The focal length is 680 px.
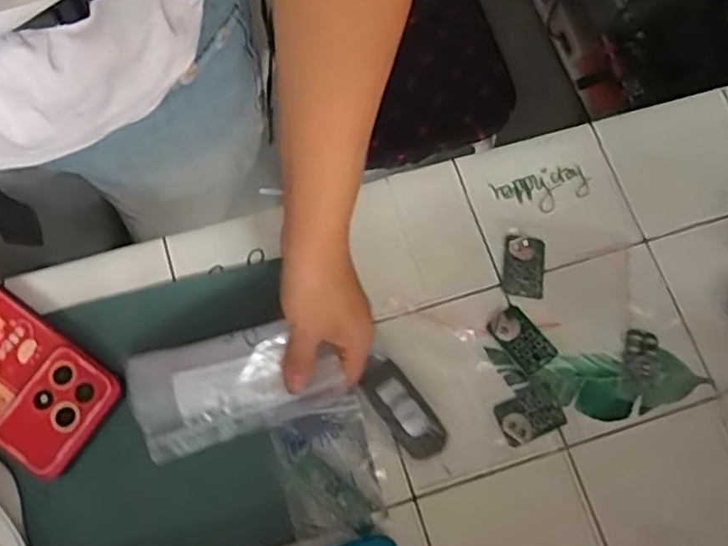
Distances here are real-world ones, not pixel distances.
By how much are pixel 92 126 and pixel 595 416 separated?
1.281ft

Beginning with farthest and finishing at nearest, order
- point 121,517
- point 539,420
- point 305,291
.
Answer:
point 539,420
point 121,517
point 305,291

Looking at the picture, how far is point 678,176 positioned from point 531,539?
293mm

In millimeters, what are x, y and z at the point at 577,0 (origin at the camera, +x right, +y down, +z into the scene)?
(406, -529, 1306)

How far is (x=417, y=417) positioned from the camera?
1.548ft

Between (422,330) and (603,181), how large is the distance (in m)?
0.190

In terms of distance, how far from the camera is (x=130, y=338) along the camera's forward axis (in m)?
0.470

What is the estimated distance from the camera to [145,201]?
0.548 metres

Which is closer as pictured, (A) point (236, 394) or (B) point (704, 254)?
(A) point (236, 394)

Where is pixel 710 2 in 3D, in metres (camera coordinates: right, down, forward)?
(0.611, -0.486, 1.235)

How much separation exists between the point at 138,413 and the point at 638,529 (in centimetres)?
34.1

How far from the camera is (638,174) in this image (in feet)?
1.807

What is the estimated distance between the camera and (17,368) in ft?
1.429

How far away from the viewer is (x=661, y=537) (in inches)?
19.48

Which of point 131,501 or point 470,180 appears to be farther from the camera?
point 470,180

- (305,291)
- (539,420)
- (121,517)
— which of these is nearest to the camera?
(305,291)

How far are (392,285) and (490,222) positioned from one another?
0.304 ft

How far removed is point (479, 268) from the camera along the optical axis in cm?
52.0

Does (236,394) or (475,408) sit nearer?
(236,394)

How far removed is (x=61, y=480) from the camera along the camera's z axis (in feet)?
1.472

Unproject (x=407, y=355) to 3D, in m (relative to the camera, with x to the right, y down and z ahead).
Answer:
(0.028, 0.056, 0.494)

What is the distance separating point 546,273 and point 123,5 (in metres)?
0.353

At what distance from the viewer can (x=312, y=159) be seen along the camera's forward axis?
35.7 cm
